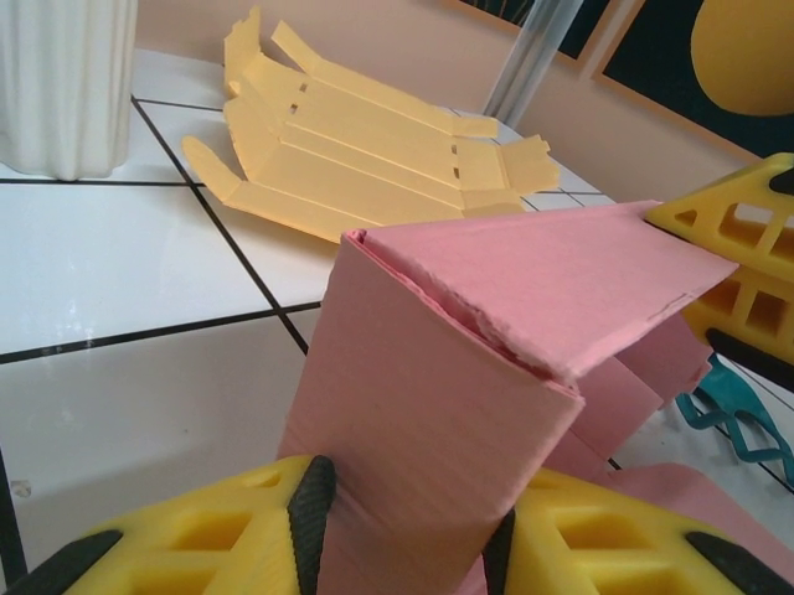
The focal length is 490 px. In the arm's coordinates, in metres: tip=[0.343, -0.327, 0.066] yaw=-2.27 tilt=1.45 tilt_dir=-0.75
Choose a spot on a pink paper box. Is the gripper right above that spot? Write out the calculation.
Pink paper box: pixel (495, 372)
Spot straight below the gripper: (402, 478)
Error right in the picture ≈ -0.003 m
Error up in the picture ≈ -0.012 m, after correcting for the viewing angle (in raw pixels, the point is above the landing spot)
Picture right, in the arm's axes = (cos(yaw), sin(yaw)) = (cos(-2.27), sin(-2.27)) = (-0.644, -0.765)
Picture up, in the arm's axes = (-sin(yaw), cos(yaw)) = (0.765, -0.644)
Move = error right × picture right + error up × picture up = -0.003 × (-0.644, -0.765) + (-0.012) × (0.765, -0.644) = (-0.007, 0.010) m
Goal = tip + move = (0.343, -0.327) + (-0.007, 0.010) = (0.336, -0.317) m
Distance to move = √((-0.007)² + 0.010²) = 0.012 m
Lined up (within 0.02 m)? 0.012 < 0.02, so yes
